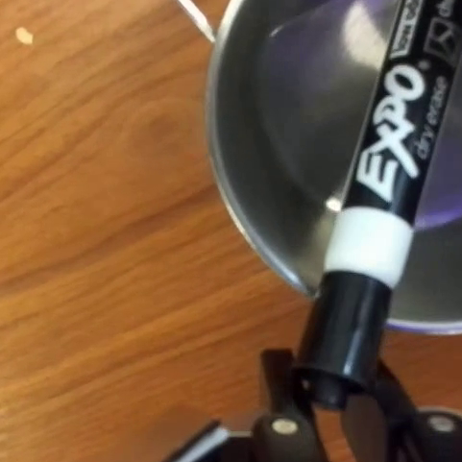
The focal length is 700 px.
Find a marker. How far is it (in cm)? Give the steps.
Position in the image: (372, 234)
Opposite edges: (351, 173), (422, 193)
Apparent size = sqrt((422 - 351)^2 + (193 - 173)^2) = 74 px
Physical size: about 1.6 cm
Depth = focal length * physical size / apparent size = 700 * 1.6 / 74 = 15.1 cm
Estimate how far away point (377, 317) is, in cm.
15.4
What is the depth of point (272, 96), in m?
0.214
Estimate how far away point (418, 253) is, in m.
0.202
